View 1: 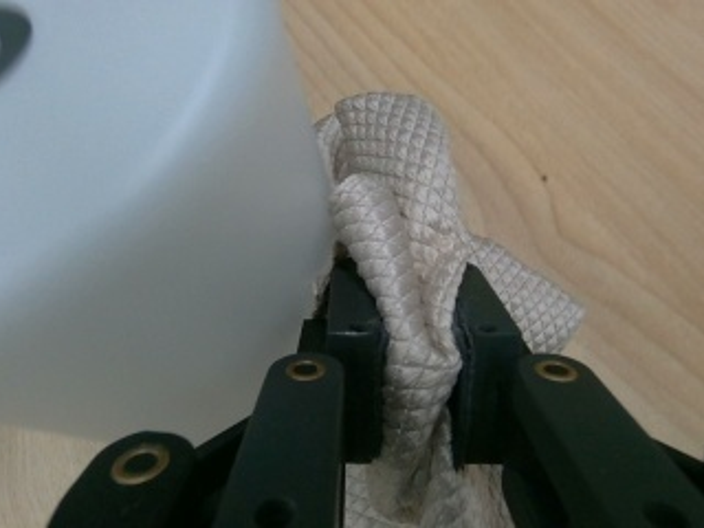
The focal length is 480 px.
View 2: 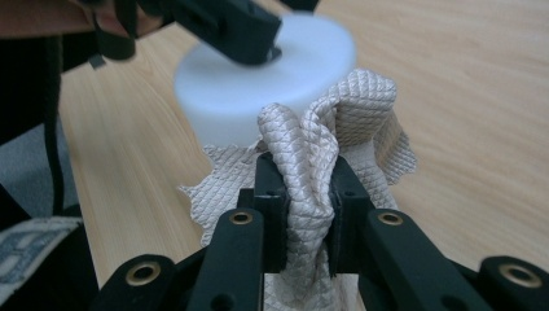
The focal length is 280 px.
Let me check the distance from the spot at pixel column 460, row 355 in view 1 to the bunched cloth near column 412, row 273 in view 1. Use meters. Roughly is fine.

0.02 m

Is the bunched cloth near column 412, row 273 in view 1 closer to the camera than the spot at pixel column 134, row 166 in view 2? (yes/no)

yes

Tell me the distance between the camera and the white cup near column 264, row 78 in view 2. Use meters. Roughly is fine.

0.11 m

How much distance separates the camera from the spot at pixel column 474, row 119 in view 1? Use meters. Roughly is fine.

0.20 m

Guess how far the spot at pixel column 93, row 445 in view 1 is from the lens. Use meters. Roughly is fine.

0.16 m

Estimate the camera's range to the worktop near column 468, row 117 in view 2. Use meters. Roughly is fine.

0.23 m

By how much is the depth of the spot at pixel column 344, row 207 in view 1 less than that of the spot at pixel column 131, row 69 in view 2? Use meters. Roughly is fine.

0.33 m

